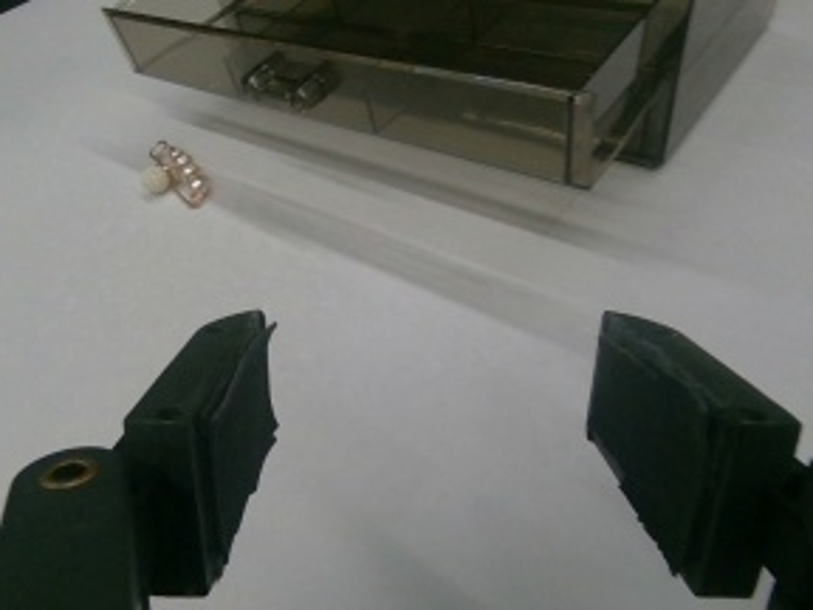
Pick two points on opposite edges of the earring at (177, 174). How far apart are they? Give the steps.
True span ≈ 2.7 cm
Opposite edges: (154, 166), (210, 186)
Apparent span = sqrt((210 - 154)^2 + (186 - 166)^2) = 59 px
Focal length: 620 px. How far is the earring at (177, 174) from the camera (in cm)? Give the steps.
Distance from the camera = focal length * true span / apparent span = 620 * 2.7 / 59 = 28.4 cm
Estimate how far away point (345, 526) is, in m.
0.15
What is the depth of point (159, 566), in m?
0.07
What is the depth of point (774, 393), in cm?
15.8
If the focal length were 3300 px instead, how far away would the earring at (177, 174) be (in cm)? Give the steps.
Distance from the camera = focal length * true span / apparent span = 3300 * 2.7 / 59 = 151.0 cm
